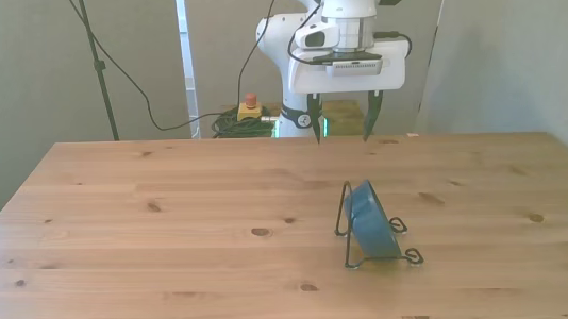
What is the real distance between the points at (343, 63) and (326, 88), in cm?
5.0
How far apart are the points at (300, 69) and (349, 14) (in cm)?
11.5
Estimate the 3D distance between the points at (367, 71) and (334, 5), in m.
0.126
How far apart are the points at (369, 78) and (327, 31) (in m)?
0.115
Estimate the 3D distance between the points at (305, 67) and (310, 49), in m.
0.038
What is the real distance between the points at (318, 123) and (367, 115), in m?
0.087
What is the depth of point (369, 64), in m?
0.697
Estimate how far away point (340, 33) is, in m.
0.651
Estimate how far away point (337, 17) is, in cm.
64.5
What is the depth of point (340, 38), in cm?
65.5
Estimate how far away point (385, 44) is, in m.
0.692
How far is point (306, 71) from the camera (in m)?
0.703
